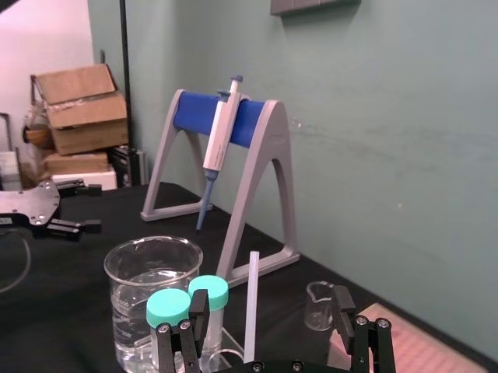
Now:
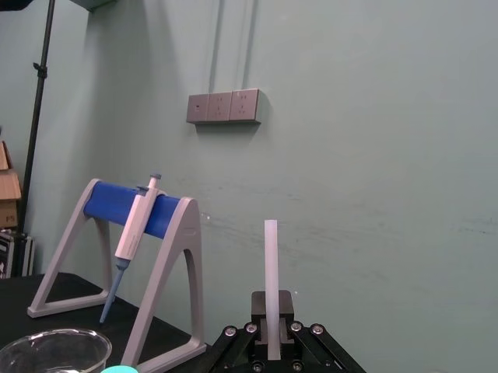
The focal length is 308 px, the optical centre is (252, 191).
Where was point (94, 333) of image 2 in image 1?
[186, 241]
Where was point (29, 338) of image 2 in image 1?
[133, 242]
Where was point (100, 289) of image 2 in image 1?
[199, 198]
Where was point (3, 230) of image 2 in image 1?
[121, 146]
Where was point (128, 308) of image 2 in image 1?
[225, 216]
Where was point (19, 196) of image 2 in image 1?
[126, 116]
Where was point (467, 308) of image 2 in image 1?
out of view
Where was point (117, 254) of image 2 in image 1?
[205, 165]
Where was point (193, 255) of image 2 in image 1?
[282, 165]
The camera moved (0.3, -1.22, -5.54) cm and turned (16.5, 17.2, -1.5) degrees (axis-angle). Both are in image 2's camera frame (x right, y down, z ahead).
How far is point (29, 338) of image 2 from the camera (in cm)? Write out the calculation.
Match in image 1: (133, 242)
Lens distortion: small
Corrected for the turn = (133, 242) rotated by (-16.5, -17.2, 1.5) degrees = (-17, 357)
Disparity in x = -17 - 29 = -46 px
Pixels from centre = -17 - 252 = -269 px
Depth = (focal length * move right - pixels from centre * move ahead) / disparity = (308 * 0.3 - (-269) * (-5.54)) / (-46) = (92.4 - 1490.26) / (-46) = -1397.86 / (-46) = 30.4 cm
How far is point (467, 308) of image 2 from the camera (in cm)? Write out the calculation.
Match in image 1: out of view, so can't triangulate
Depth by eye ≈ 56.9 cm
